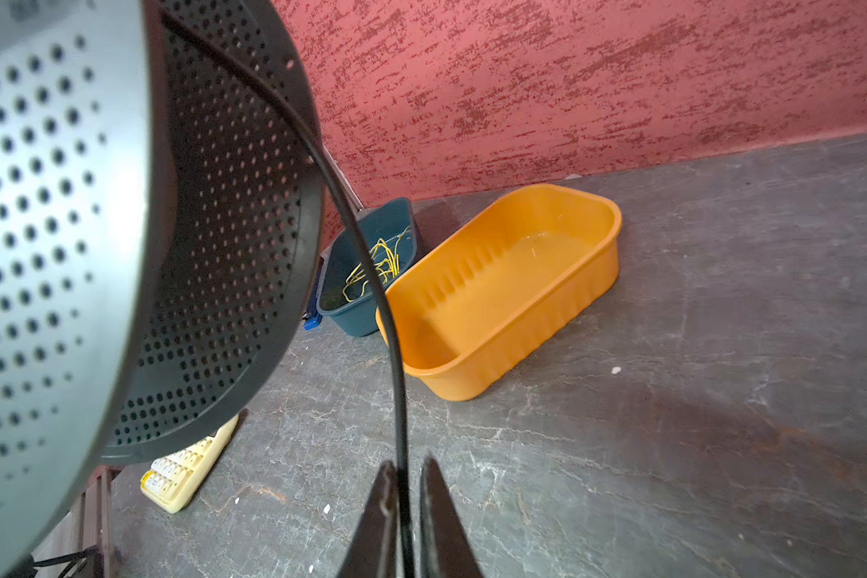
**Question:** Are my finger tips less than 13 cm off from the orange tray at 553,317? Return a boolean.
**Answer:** False

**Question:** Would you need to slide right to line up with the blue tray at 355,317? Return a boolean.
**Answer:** False

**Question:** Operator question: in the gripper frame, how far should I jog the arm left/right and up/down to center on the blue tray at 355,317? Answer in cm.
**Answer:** Aligning the claw with the blue tray at 355,317 in gripper coordinates takes 6.0 cm left and 14.8 cm down.

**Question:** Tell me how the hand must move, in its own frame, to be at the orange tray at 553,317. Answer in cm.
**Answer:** Go 13.7 cm right, 7.1 cm down and 19.6 cm forward.

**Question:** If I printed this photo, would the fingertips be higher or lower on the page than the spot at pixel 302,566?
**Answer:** The fingertips are higher in the photo.

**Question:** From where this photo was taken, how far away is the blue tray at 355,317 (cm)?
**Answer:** Estimated at 45.0 cm.

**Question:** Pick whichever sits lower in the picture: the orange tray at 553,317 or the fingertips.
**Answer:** In the picture, the fingertips appear lower than the orange tray at 553,317.

